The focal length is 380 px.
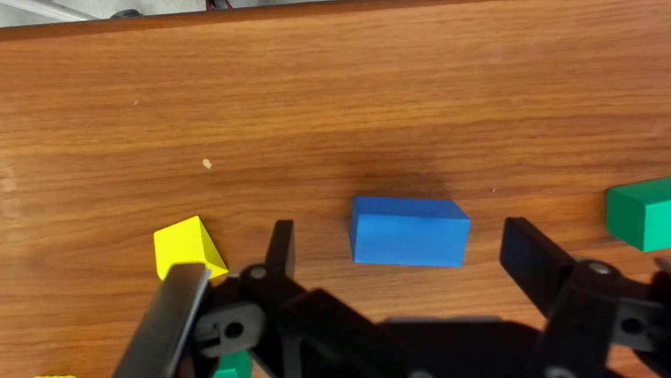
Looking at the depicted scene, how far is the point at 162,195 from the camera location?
22.4cm

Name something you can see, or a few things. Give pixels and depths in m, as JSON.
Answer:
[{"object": "green rectangular block", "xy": [642, 212], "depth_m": 0.214}, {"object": "yellow wedge", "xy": [181, 242], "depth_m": 0.222}]

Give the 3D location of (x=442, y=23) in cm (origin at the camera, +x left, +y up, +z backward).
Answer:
(-5.6, 8.8, -20.4)

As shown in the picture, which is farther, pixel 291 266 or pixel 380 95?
pixel 380 95

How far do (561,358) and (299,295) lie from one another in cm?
5.8

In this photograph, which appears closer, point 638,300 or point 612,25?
point 638,300

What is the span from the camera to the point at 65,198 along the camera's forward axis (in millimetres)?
223

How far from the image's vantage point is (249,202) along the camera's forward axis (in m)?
0.229

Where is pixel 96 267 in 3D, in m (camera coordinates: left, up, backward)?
(0.148, -0.047, -0.237)

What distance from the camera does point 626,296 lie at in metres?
0.112

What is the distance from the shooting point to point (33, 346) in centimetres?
25.2

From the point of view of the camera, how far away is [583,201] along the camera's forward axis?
0.237 m

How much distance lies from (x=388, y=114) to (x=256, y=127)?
74 mm

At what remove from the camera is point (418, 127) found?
0.718 ft

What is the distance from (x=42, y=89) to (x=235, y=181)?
0.110 m

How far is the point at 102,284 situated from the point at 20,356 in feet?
0.265

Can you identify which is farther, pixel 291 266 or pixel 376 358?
pixel 291 266

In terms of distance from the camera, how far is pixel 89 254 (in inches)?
9.21
